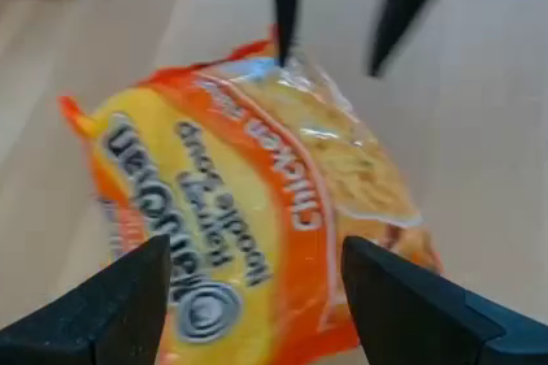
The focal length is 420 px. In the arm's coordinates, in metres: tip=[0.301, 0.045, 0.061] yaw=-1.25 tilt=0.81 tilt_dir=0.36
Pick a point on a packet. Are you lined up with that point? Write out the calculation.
Packet: at (242, 166)
Spot straight below the gripper: (249, 284)
Offset right in the picture ~ -0.002 m
Offset up in the picture ~ 0.041 m
Picture right, in the arm's axes = (cos(yaw), sin(yaw)) = (cos(-1.25), sin(-1.25)) = (0.315, -0.949)
Picture up, in the arm's axes = (-sin(yaw), cos(yaw)) = (0.949, 0.315)
Move = offset right * picture right + offset up * picture up = -0.002 * (0.315, -0.949) + 0.041 * (0.949, 0.315) = (0.038, 0.015) m
Target = tip + move = (0.301, 0.045) + (0.038, 0.015) = (0.339, 0.060) m
Length of the move = sqrt(0.038**2 + 0.015**2) = 0.041 m
Lined up (within 0.02 m)? 0.041 >= 0.02, so no
